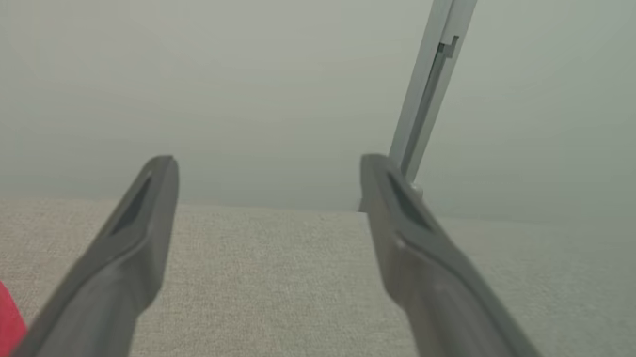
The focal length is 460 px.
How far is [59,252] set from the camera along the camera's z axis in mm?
338

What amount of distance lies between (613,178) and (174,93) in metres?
0.803

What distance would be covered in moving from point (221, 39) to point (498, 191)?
1.840 ft

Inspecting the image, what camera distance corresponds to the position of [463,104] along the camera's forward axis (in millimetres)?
758

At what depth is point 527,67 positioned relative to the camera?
0.743m

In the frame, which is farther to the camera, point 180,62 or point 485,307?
point 180,62

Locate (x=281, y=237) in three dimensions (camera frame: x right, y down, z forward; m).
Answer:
(-0.033, 0.052, 0.414)

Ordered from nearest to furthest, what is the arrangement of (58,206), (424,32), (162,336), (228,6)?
1. (162,336)
2. (58,206)
3. (228,6)
4. (424,32)

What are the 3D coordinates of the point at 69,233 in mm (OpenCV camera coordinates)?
(-201, 45, 364)

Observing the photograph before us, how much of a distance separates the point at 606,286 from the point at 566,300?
0.063 m

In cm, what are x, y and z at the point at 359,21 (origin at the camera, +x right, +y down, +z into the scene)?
(5.9, -22.1, 64.0)

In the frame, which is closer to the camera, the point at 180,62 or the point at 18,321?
the point at 18,321

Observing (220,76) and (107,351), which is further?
(220,76)

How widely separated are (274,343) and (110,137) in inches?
18.36

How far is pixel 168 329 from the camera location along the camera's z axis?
0.970 ft

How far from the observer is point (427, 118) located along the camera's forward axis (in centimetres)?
76.0

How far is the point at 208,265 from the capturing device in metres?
0.359

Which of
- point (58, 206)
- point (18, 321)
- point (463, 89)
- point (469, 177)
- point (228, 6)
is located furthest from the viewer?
point (469, 177)

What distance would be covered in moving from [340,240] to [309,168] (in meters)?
0.330

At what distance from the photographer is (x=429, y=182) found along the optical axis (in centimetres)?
82.7

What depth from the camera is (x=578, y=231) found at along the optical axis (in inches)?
21.35

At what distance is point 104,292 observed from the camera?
0.233ft
